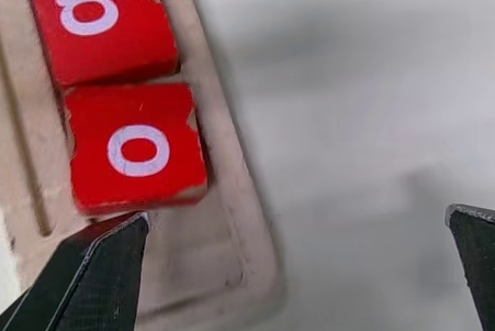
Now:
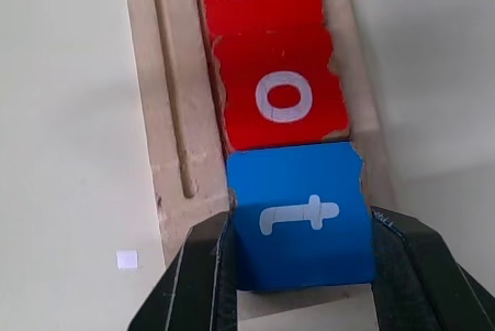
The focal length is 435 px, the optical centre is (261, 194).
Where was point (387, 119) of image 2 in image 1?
[248, 131]
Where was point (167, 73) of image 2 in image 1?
[10, 105]
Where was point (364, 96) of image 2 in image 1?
[221, 111]
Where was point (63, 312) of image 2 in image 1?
out of view
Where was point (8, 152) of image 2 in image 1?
out of view
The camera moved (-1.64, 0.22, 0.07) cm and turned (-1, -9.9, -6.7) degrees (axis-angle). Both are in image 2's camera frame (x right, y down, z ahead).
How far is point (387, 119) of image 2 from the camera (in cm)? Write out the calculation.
In image 1: (248, 131)
Lens distortion: small
Without the rotation = (248, 131) rotated by (1, 9.9, 6.7) degrees = (332, 126)
Disparity in x = 332 - 387 = -55 px
Pixels from centre = 332 - 261 = 71 px
Depth = (focal length · move right - pixels from centre · move ahead) / disparity = (435 · (-1.64) - 71 · 0.07) / (-55) = (-713.4 - 4.97) / (-55) = -718.37 / (-55) = 13.1 cm
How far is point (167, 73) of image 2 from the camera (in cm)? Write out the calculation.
In image 1: (10, 105)
Lens distortion: small
Without the rotation = (10, 105) rotated by (1, 9.9, 6.7) degrees = (112, 82)
Disparity in x = 112 - 167 = -55 px
Pixels from centre = 112 - 261 = -149 px
Depth = (focal length · move right - pixels from centre · move ahead) / disparity = (435 · (-1.64) - (-149) · 0.07) / (-55) = (-713.4 - (-10.43)) / (-55) = -702.97 / (-55) = 12.8 cm
